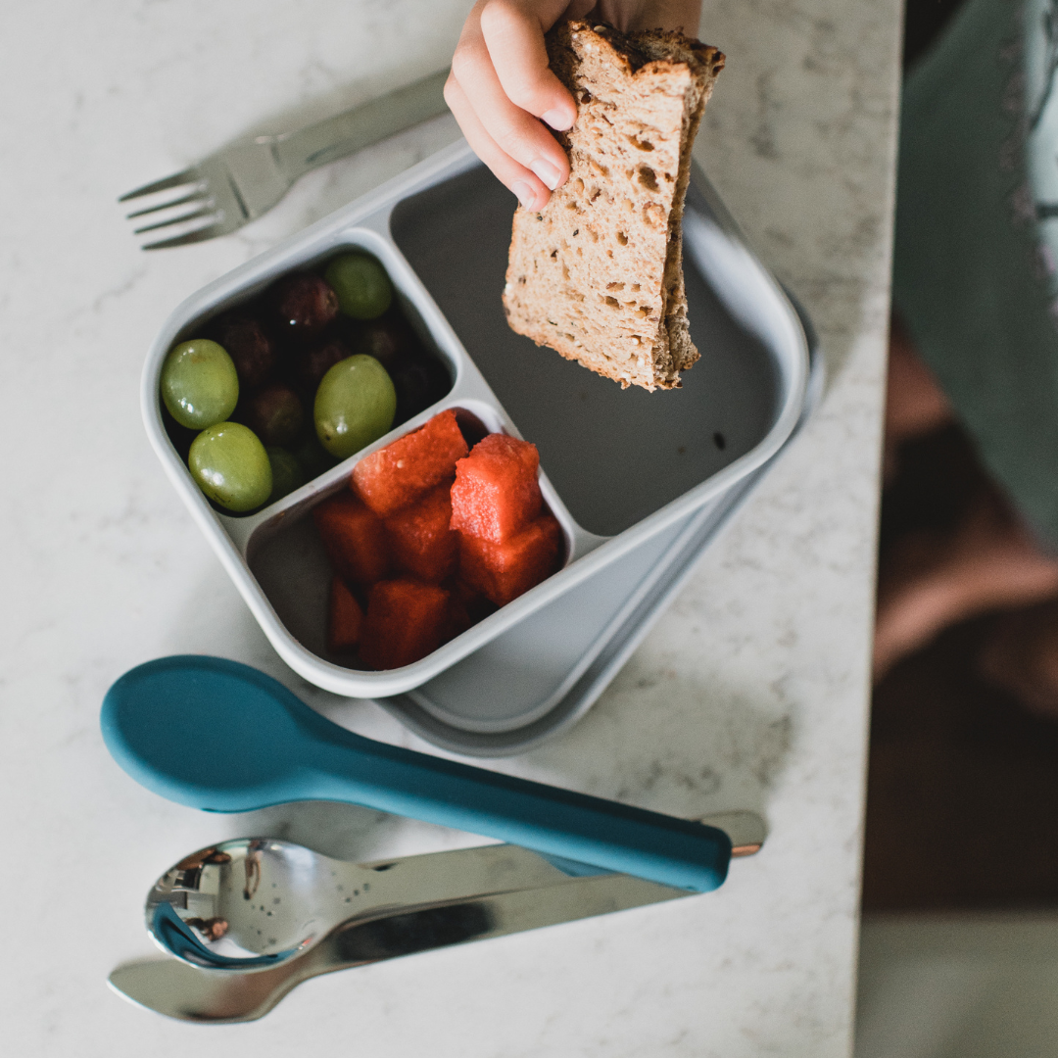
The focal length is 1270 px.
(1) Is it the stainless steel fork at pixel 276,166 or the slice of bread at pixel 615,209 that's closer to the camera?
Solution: It looks like the slice of bread is nearer.
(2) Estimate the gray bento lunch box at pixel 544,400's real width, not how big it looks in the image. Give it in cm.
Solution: It measures about 15.5 centimetres.
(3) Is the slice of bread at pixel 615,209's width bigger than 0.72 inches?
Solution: yes
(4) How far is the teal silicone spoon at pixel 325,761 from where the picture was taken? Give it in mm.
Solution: Roughly 354 millimetres.
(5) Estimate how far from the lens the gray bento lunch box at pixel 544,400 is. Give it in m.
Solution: 0.388 metres, roughly.
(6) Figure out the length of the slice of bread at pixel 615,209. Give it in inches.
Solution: Around 3.6 inches long.
